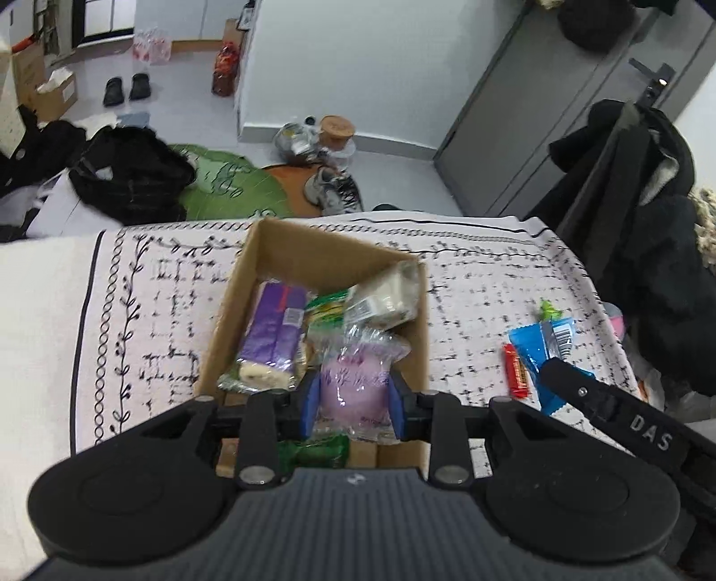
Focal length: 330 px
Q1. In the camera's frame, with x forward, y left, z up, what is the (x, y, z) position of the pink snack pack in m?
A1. [0.133, 0.000, -0.037]

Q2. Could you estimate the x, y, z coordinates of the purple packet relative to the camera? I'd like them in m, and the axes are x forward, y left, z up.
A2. [0.263, 0.063, -0.027]

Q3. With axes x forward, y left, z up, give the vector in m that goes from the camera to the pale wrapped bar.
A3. [0.261, -0.024, 0.000]

